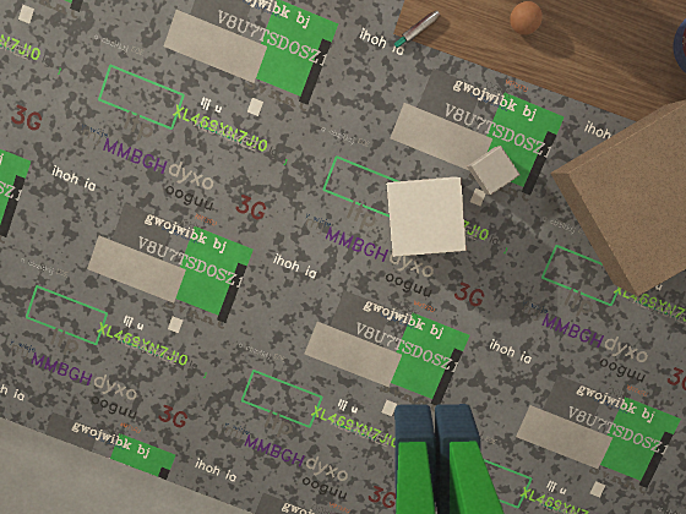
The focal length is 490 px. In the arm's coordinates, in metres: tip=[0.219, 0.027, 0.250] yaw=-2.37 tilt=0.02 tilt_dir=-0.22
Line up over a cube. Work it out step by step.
Cube: at (426, 216)
Spot straight below the gripper: (406, 247)
Error right in the picture ~ 0.016 m
Error up in the picture ~ 0.036 m
Picture right, in the arm's axes = (cos(yaw), sin(yaw)) = (cos(-2.37), sin(-2.37)) = (-0.717, -0.697)
Picture up, in the arm's axes = (-sin(yaw), cos(yaw)) = (0.697, -0.717)
Move = error right * picture right + error up * picture up = 0.016 * (-0.717, -0.697) + 0.036 * (0.697, -0.717) = (0.014, -0.037) m
Goal = tip + move = (0.219, 0.027) + (0.014, -0.037) = (0.233, -0.010) m
Length of the move = sqrt(0.014**2 + (-0.037)**2) = 0.040 m
Lined up before moving (within 0.02 m)? 0.040 >= 0.02, so no
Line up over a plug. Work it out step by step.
Plug: at (418, 28)
Spot straight below the gripper: (406, 247)
Error right in the picture ~ 0.011 m
Error up in the picture ~ 0.200 m
Picture right, in the arm's axes = (cos(yaw), sin(yaw)) = (cos(-2.37), sin(-2.37)) = (-0.717, -0.697)
Picture up, in the arm's axes = (-sin(yaw), cos(yaw)) = (0.697, -0.717)
Move = error right * picture right + error up * picture up = 0.011 * (-0.717, -0.697) + 0.200 * (0.697, -0.717) = (0.132, -0.151) m
Goal = tip + move = (0.219, 0.027) + (0.132, -0.151) = (0.351, -0.124) m
Length of the move = sqrt(0.132**2 + (-0.151)**2) = 0.201 m
Lined up before moving (within 0.02 m)? 0.201 >= 0.02, so no
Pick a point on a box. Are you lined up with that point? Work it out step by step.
Box: at (657, 197)
Spot straight below the gripper: (406, 247)
Error right in the picture ~ 0.211 m
Error up in the picture ~ 0.049 m
Picture right, in the arm's axes = (cos(yaw), sin(yaw)) = (cos(-2.37), sin(-2.37)) = (-0.717, -0.697)
Picture up, in the arm's axes = (-sin(yaw), cos(yaw)) = (0.697, -0.717)
Move = error right * picture right + error up * picture up = 0.211 * (-0.717, -0.697) + 0.049 * (0.697, -0.717) = (-0.117, -0.182) m
Goal = tip + move = (0.219, 0.027) + (-0.117, -0.182) = (0.102, -0.155) m
Length of the move = sqrt((-0.117)**2 + (-0.182)**2) = 0.216 m
Lined up (within 0.02 m)? 0.216 >= 0.02, so no
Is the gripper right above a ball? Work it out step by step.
Ball: at (526, 17)
Spot straight below the gripper: (406, 247)
Error right in the picture ~ 0.103 m
Error up in the picture ~ 0.204 m
Picture right, in the arm's axes = (cos(yaw), sin(yaw)) = (cos(-2.37), sin(-2.37)) = (-0.717, -0.697)
Picture up, in the arm's axes = (-sin(yaw), cos(yaw)) = (0.697, -0.717)
Move = error right * picture right + error up * picture up = 0.103 * (-0.717, -0.697) + 0.204 * (0.697, -0.717) = (0.068, -0.218) m
Goal = tip + move = (0.219, 0.027) + (0.068, -0.218) = (0.287, -0.191) m
Length of the move = sqrt(0.068**2 + (-0.218)**2) = 0.228 m
Lined up (within 0.02 m)? 0.228 >= 0.02, so no
